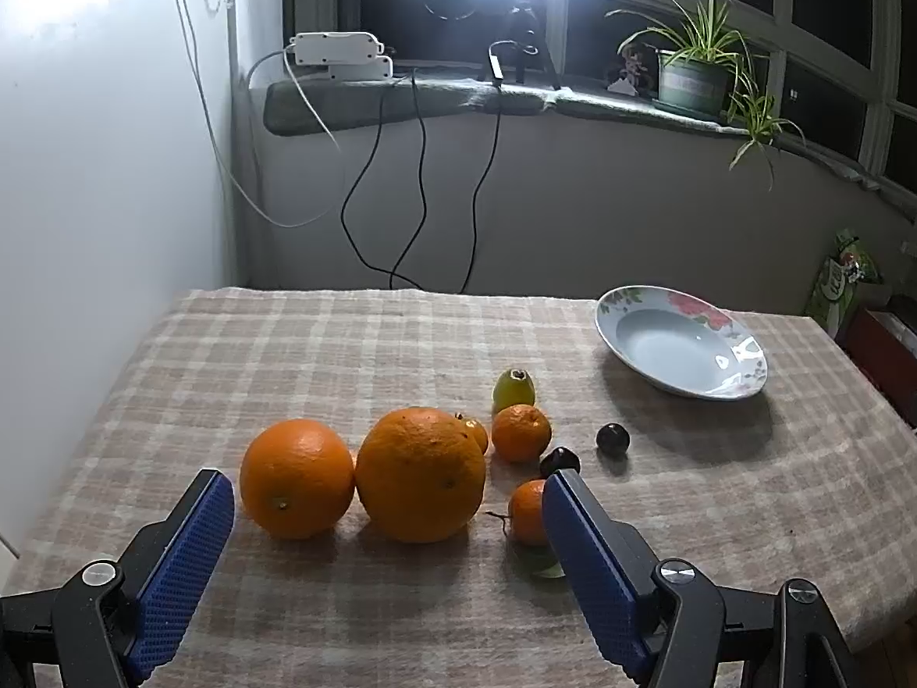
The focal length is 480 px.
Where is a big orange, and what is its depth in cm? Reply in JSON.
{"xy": [421, 464], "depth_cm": 23.3}
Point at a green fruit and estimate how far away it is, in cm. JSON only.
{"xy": [516, 386], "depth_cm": 33.5}
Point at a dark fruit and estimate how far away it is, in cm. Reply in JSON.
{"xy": [612, 440], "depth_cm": 30.5}
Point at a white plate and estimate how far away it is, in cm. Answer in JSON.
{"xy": [690, 347], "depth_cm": 40.4}
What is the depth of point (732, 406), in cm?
34.3
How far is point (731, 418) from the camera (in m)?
0.33
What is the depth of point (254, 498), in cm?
22.8
